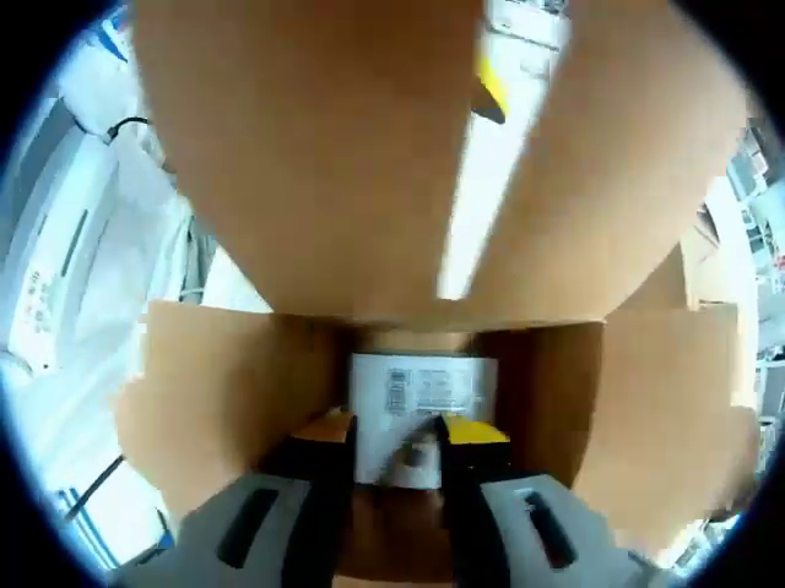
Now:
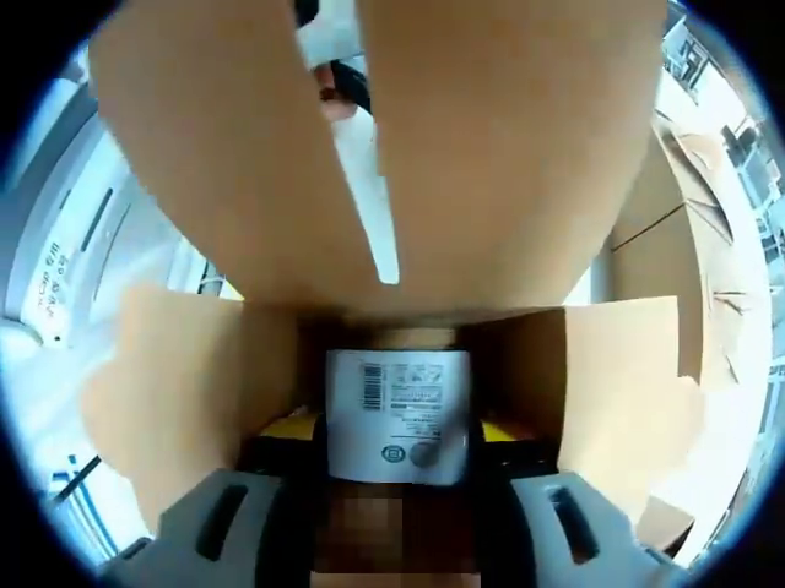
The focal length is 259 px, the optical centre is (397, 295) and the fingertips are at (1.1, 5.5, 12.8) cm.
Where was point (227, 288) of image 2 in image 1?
[212, 299]
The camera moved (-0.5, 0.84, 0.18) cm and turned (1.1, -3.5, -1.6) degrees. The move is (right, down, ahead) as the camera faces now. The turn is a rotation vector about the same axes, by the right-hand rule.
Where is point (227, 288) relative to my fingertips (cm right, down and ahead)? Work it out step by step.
In image 1: (212, 299)
Lens distortion: too large to triangulate
Depth by eye ≈ 16.2 cm
Right of the camera ≈ -12.6 cm
Down from the camera ≈ -0.5 cm
Offset = (right, down, depth) - fingertips = (-12.6, -0.5, 16.2) - (1.1, 5.5, 12.8) = (-13.7, -6.0, 3.4) cm
Is that point where the fingertips would close? no
